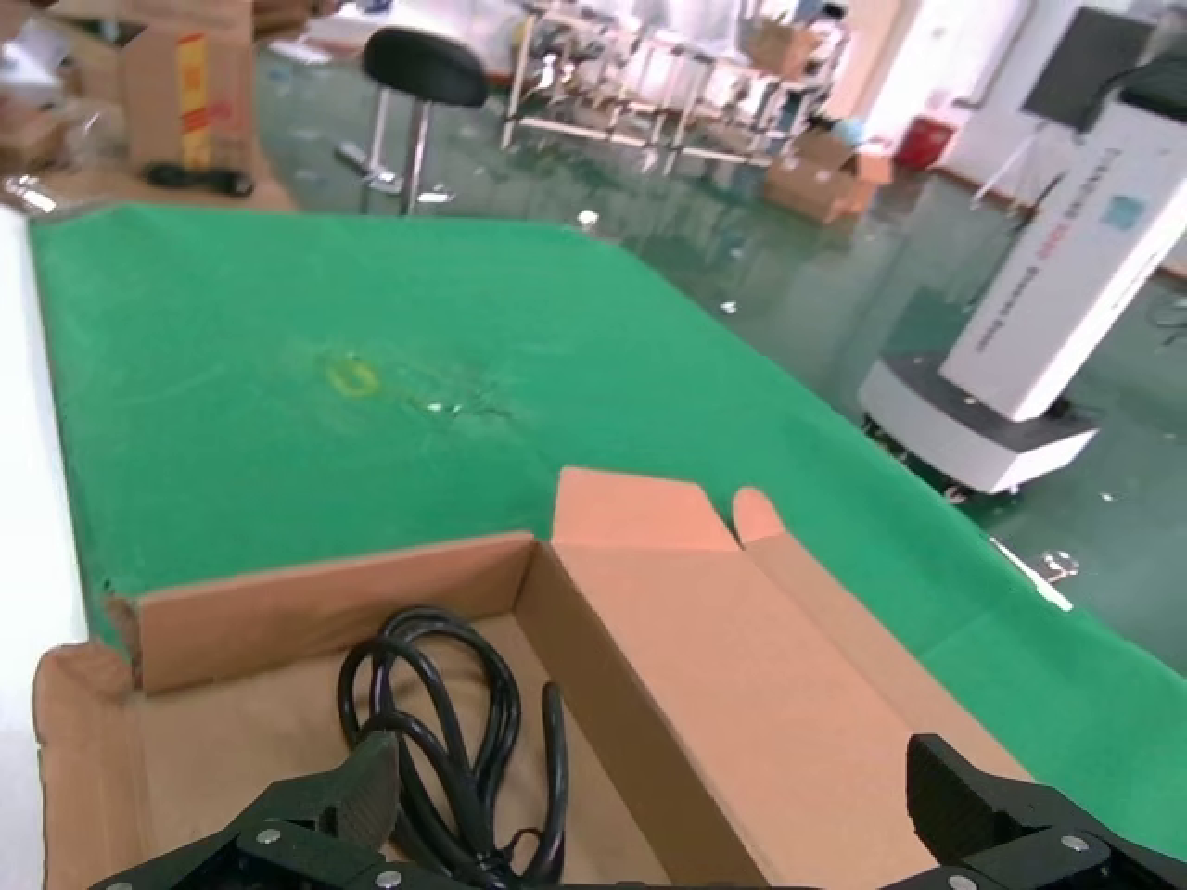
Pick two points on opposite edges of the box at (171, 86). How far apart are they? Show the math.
Real span ≈ 31.2 cm
Opposite edges: (82, 86), (253, 86)
Span in the image = 253 - 82 = 171 px
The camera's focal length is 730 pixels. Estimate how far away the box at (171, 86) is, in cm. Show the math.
Depth = focal length · real span / span in the image = 730 · 31.2 / 171 = 133.2 cm
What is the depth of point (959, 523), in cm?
58.1
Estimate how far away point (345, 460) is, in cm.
45.1
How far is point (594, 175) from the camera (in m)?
4.243
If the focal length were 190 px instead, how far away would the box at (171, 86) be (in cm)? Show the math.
Depth = focal length · real span / span in the image = 190 · 31.2 / 171 = 34.7 cm
